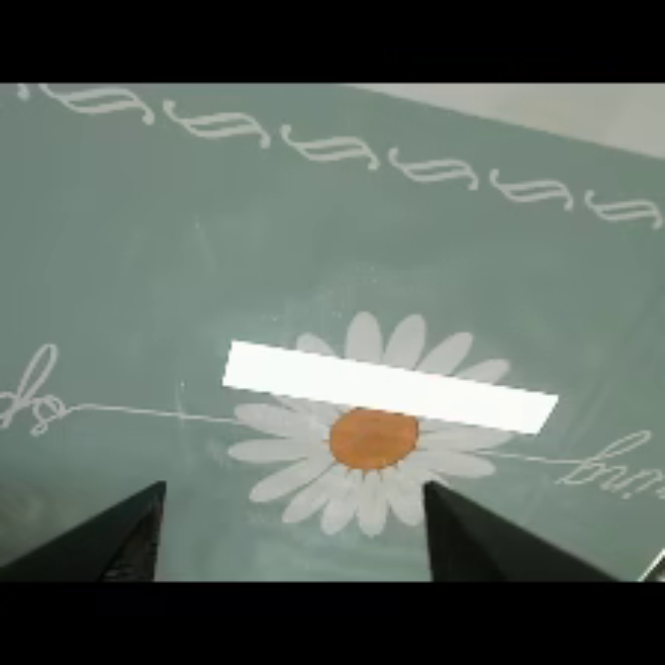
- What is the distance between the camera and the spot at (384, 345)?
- about 26 centimeters
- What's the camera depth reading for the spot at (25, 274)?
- about 23 centimeters
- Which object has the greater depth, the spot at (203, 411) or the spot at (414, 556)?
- the spot at (414, 556)
